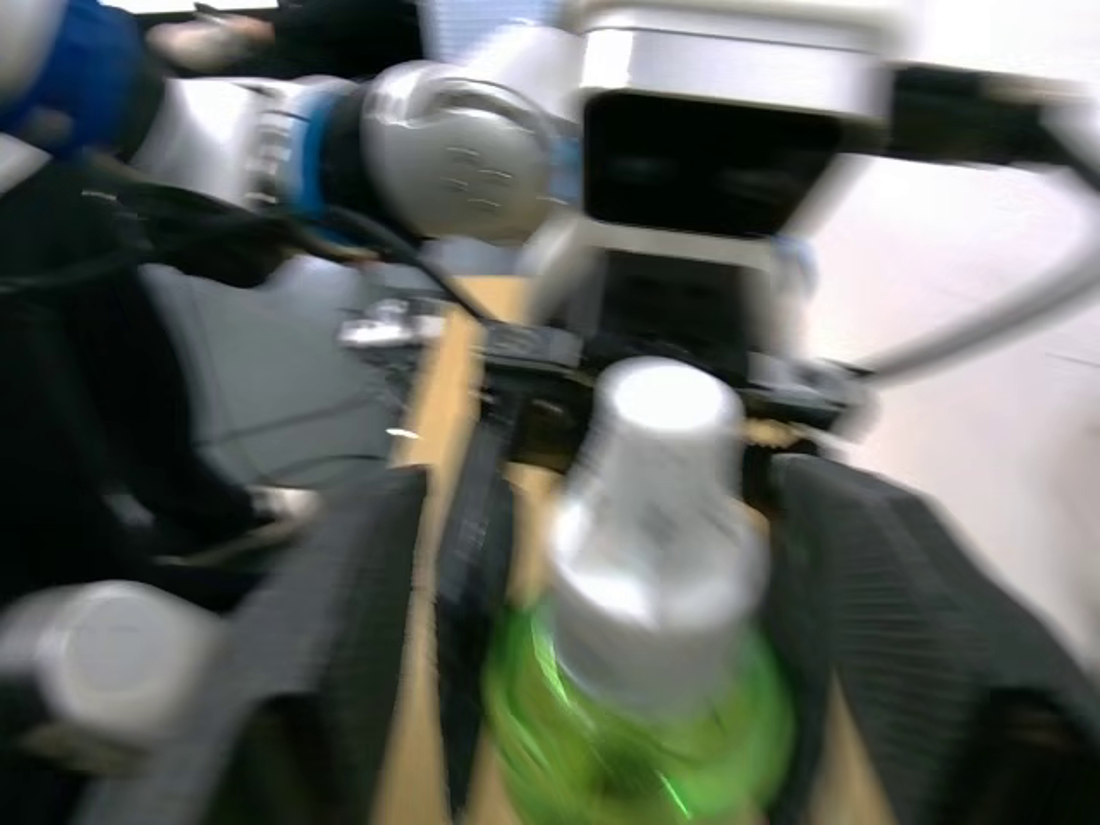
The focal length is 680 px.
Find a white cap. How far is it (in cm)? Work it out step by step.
Location: (659, 562)
Edges: (658, 360), (658, 714)
Apparent size = 714 - 360 = 354 px
True size ≈ 4.9 cm
Depth = focal length · true size / apparent size = 680 · 4.9 / 354 = 9.4 cm
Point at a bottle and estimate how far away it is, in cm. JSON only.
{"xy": [640, 703], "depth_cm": 9.4}
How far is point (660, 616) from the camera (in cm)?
8.6
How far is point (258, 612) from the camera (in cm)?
6.6
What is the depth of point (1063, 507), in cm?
26.4
